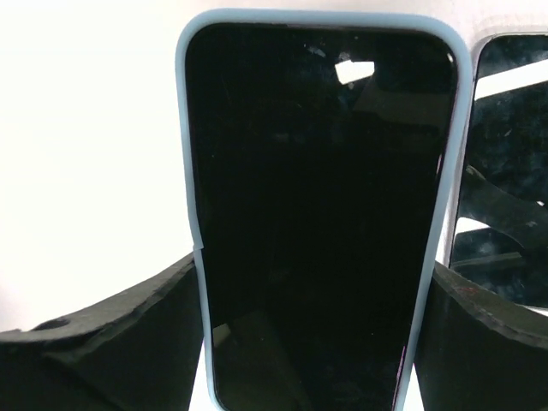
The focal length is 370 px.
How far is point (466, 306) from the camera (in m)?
0.088
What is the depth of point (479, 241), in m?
0.208
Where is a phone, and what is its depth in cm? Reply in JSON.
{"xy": [327, 94], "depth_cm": 9.0}
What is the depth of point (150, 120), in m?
0.242
